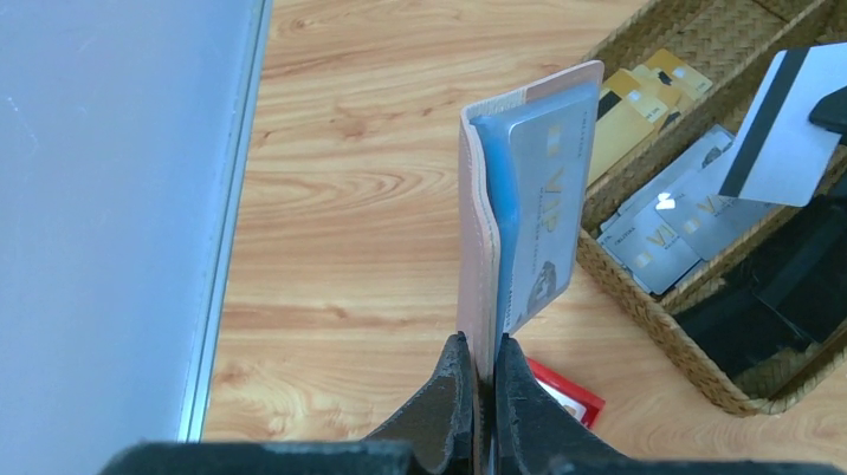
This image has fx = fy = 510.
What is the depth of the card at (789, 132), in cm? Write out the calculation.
Physical size ~ 8.5 cm
Endpoints: (757, 200), (834, 43)
Size in pixels = sqrt((834 - 757)**2 + (200 - 43)**2) = 175 px
Distance = focal length * physical size / size in pixels = 510 * 8.5 / 175 = 24.8 cm
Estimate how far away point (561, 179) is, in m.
0.15
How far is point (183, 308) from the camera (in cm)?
45.4
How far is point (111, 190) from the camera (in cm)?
40.1
